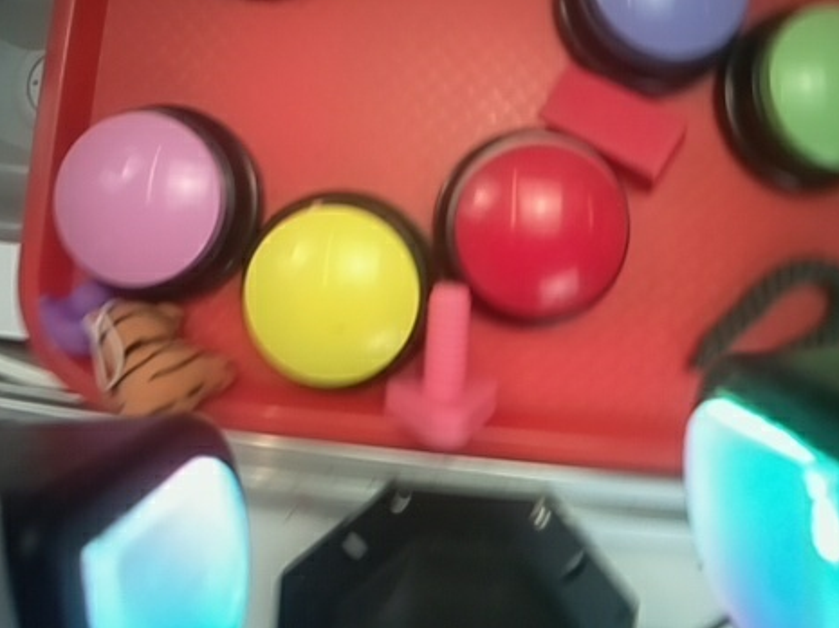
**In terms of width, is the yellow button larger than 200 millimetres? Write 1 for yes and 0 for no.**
0

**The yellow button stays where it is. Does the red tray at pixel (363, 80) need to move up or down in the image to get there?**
down

